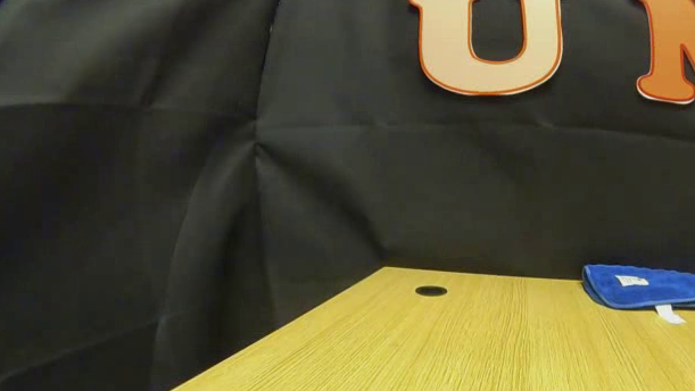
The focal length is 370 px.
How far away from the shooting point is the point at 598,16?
1.705 ft

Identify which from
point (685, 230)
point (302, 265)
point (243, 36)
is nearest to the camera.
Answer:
point (685, 230)

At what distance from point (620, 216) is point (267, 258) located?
77.3 cm

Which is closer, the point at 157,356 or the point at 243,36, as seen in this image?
the point at 157,356

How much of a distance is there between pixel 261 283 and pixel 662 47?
1.038 metres

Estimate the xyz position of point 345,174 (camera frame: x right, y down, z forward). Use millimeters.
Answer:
(-6, -52, 794)

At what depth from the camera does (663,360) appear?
0.846 ft

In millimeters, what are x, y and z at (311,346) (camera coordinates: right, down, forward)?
(-50, 195, 392)

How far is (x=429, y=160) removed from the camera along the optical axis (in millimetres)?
729

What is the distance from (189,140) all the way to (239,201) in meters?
0.193

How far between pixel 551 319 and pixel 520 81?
507 millimetres

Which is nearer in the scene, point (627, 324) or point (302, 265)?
point (627, 324)

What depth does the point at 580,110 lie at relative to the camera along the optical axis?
57.0 cm

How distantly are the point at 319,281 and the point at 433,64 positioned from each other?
0.606 meters

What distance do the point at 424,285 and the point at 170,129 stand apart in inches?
22.67

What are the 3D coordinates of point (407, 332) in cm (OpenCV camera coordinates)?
(7.3, 20.1, 43.5)

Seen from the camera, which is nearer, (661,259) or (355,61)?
(661,259)

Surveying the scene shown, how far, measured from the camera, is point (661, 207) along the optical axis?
1.646ft

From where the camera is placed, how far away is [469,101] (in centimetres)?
67.5

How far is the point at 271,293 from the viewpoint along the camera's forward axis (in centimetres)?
85.5

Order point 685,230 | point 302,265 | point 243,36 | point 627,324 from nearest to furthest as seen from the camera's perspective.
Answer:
point 627,324, point 685,230, point 243,36, point 302,265

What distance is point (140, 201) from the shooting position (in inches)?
21.16

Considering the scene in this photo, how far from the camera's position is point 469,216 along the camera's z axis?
706mm
